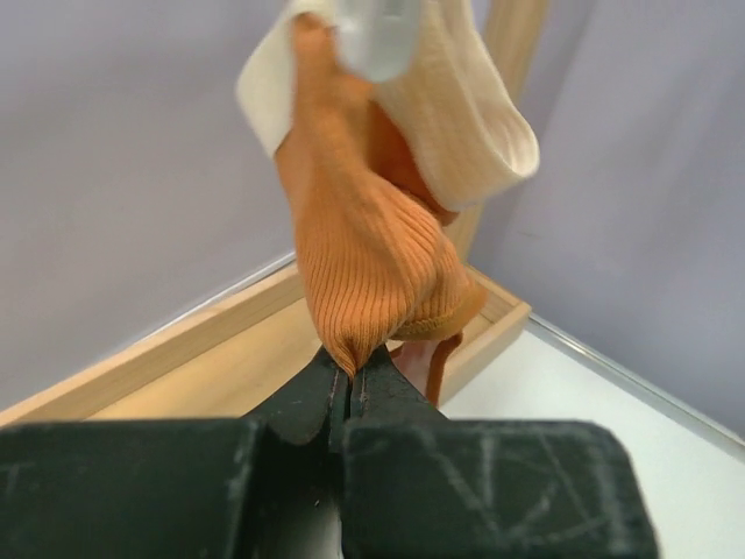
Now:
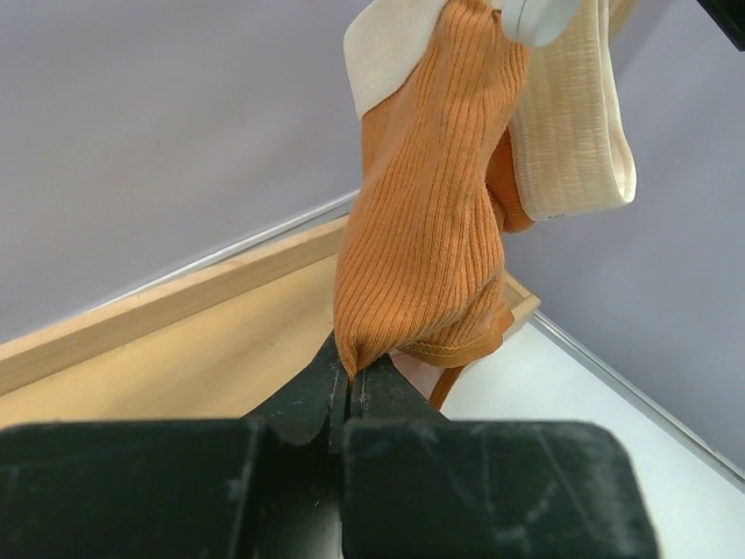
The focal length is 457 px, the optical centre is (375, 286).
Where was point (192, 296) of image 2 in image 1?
[175, 348]
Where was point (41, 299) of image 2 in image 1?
[33, 370]
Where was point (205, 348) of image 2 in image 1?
[192, 397]
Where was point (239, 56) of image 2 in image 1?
[184, 117]
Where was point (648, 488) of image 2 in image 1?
[669, 489]
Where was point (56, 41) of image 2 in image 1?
[1, 134]
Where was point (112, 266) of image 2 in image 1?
[98, 329]
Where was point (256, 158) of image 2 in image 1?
[224, 208]
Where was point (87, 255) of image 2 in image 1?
[72, 323]
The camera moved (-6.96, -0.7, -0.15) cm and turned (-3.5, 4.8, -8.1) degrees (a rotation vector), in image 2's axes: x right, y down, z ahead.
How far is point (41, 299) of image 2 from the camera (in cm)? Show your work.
Match in image 1: (33, 370)
Lens distortion: small
Corrected for the turn = (33, 370) rotated by (3.5, -4.8, 8.1) degrees = (-36, 292)
Disparity in x = -36 − 41 = -77 px
Pixels from centre = -36 − 375 = -411 px
Depth = (focal length × move right − pixels from centre × move ahead) ÷ disparity = (457 × (-6.96) − (-411) × (-0.15)) ÷ (-77) = (-3180.72 − 61.65) ÷ (-77) = -3242.37 ÷ (-77) = 42.1 cm
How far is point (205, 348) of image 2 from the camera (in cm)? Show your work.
Match in image 1: (192, 397)
Lens distortion: small
Corrected for the turn = (192, 397) rotated by (3.5, -4.8, 8.1) degrees = (136, 341)
Disparity in x = 136 − 205 = -69 px
Pixels from centre = 136 − 375 = -239 px
Depth = (focal length × move right − pixels from centre × move ahead) ÷ disparity = (457 × (-6.96) − (-239) × (-0.15)) ÷ (-69) = (-3180.72 − 35.85) ÷ (-69) = -3216.57 ÷ (-69) = 46.6 cm
